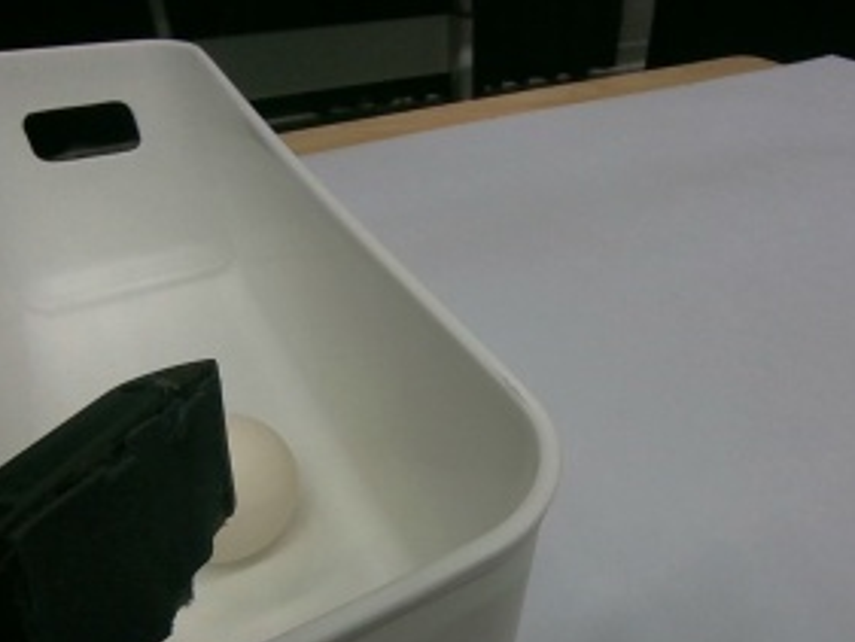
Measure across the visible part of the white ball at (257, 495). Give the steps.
Real size ≈ 3.9 cm
Edges: (251, 556), (265, 423)
Apparent size = √((265 - 251)² + (556 - 423)²) = 134 px
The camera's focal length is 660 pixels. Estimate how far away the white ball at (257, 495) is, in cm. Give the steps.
Distance from the camera = focal length · real size / apparent size = 660 · 3.9 / 134 = 19.2 cm
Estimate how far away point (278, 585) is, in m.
0.186
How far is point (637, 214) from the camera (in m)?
0.373
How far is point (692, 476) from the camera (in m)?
0.223
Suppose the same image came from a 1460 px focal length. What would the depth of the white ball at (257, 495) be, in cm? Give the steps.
Distance from the camera = focal length · real size / apparent size = 1460 · 3.9 / 134 = 42.5 cm
